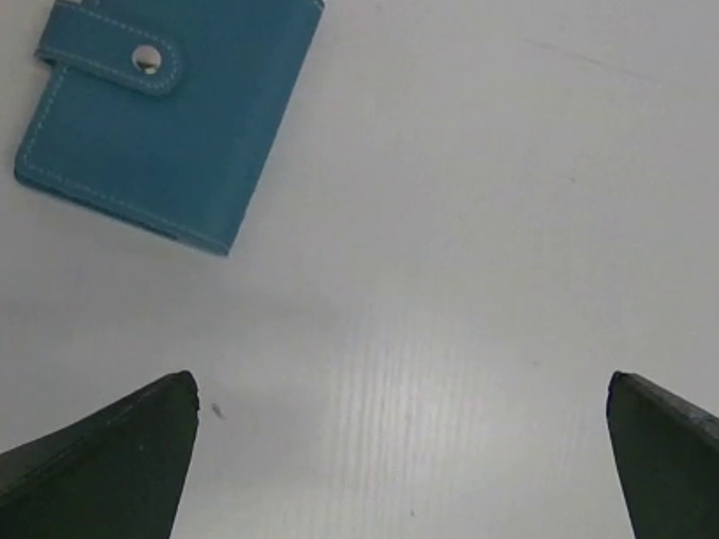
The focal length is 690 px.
> gripper pushed 7 cm where it points... still short of the wallet?
Yes
> sideways move needed to align with the wallet? Give it in cm.
Left: 8.0 cm
